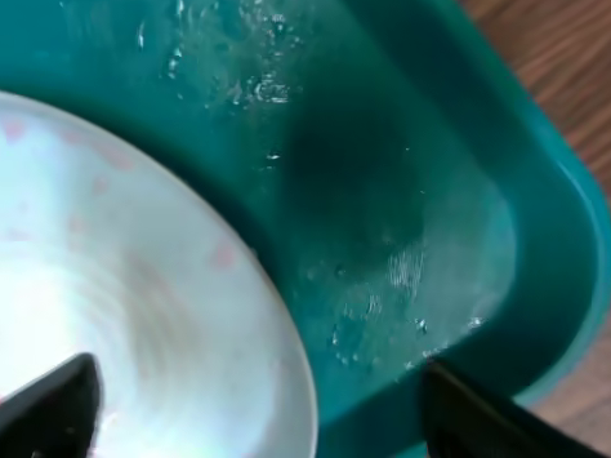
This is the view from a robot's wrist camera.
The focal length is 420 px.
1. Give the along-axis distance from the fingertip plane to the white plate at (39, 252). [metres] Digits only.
0.042
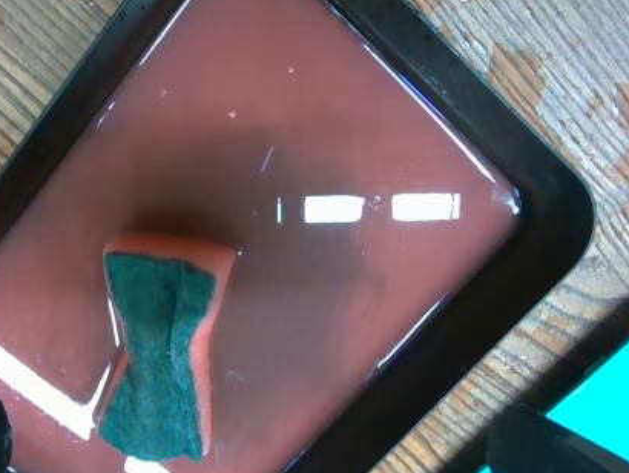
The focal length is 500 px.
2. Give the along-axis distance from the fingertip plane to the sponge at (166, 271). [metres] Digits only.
0.100
